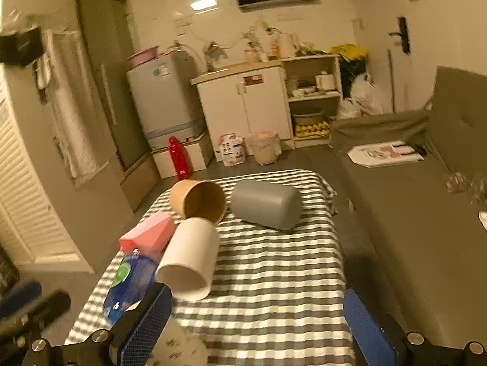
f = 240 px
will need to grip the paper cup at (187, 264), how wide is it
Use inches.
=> That'd be about 2.6 inches.
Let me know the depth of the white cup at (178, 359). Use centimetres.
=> It's roughly 19.1 centimetres from the lens.
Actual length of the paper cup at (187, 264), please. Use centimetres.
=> About 11.7 centimetres.
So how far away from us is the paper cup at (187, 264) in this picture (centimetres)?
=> The camera is 26.9 centimetres from the paper cup at (187, 264).
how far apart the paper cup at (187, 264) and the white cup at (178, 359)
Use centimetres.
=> Just about 11.1 centimetres.
